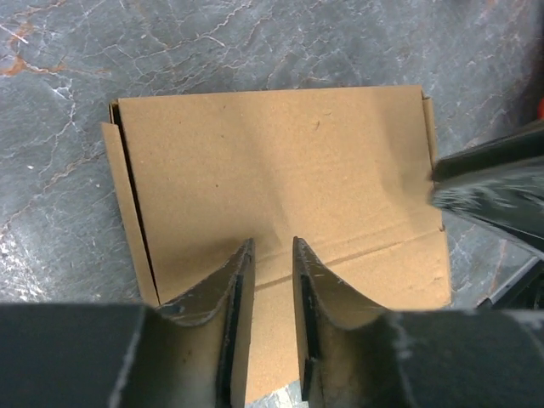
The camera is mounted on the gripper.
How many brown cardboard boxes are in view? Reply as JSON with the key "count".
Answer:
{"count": 1}
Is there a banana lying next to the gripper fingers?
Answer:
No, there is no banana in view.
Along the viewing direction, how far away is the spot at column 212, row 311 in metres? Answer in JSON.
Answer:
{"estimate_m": 0.071}
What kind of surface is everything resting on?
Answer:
A grey, stone-patterned surface with veins
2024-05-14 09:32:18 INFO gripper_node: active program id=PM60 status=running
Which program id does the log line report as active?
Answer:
The active program id is PM60.
